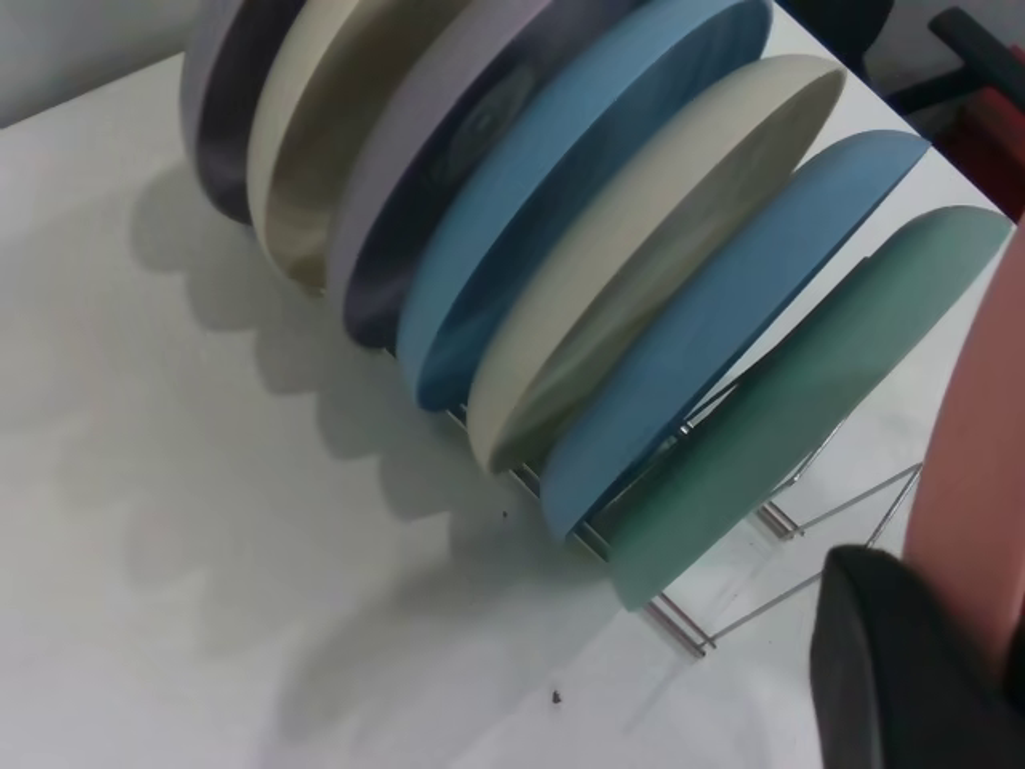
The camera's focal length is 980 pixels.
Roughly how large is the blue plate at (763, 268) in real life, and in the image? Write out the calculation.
Real span ≈ 16.6 cm
Edges: (545, 508), (883, 132)
Apparent span = √((883 - 545)² + (508 - 132)²) = 506 px
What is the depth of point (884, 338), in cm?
28.7
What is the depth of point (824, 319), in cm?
30.1
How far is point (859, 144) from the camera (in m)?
0.31
